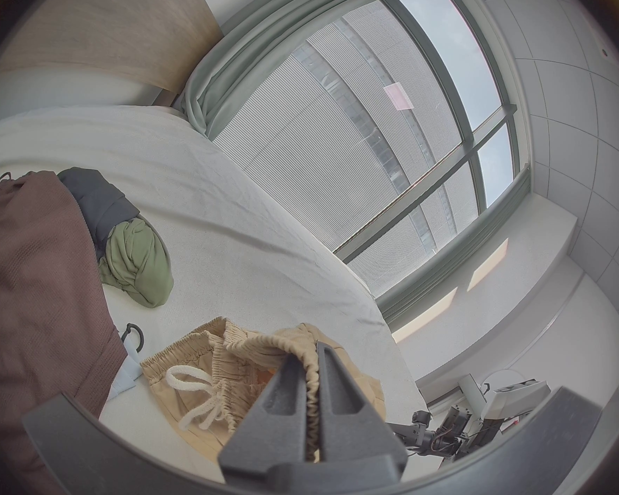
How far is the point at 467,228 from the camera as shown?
153.0 cm

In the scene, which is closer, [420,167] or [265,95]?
[265,95]

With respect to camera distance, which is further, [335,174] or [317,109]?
[335,174]

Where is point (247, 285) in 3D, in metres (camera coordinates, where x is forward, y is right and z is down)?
(0.392, -0.139, 0.086)

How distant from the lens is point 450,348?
136.6cm

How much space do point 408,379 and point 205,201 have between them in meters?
1.244

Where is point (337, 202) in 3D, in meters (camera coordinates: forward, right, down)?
(1.359, 0.214, -0.348)

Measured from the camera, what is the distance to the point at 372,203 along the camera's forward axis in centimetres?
142.1

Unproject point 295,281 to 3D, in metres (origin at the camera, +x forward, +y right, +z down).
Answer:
(0.585, -0.046, 0.112)

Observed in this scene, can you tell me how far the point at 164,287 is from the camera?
20.6 cm

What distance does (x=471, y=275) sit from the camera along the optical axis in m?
1.611

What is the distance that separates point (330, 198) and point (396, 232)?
654 millimetres

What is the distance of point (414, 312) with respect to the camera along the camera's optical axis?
185.3 cm

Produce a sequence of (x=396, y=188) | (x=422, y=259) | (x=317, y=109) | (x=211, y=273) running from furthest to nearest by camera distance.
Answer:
(x=422, y=259) > (x=396, y=188) > (x=317, y=109) > (x=211, y=273)

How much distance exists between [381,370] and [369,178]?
124.5cm

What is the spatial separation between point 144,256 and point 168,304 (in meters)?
0.078

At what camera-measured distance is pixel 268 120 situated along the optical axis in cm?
95.7

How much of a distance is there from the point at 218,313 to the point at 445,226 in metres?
2.013

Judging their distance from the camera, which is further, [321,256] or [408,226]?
[408,226]

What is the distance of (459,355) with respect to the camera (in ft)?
4.328

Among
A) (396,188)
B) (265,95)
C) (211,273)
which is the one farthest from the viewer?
(396,188)

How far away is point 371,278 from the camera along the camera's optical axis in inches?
66.47

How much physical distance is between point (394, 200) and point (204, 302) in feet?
5.101
